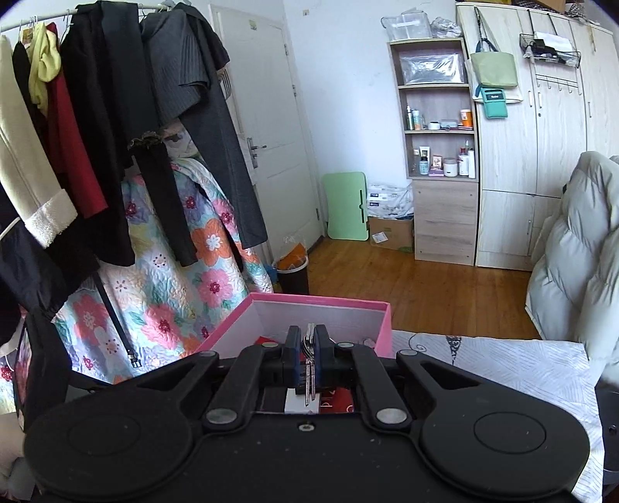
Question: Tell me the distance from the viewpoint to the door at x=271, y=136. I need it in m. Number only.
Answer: 1.806

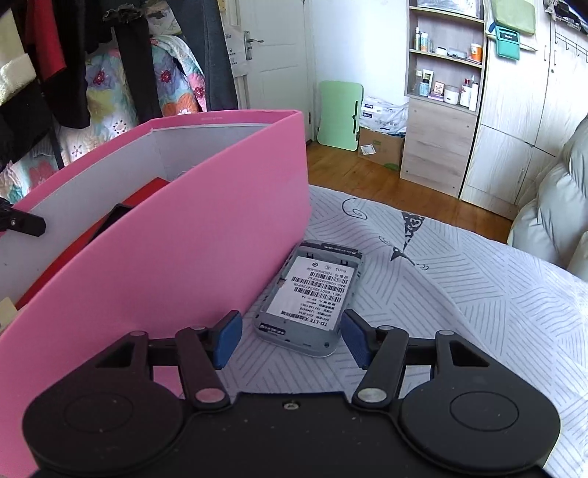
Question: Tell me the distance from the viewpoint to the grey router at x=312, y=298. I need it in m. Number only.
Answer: 0.185

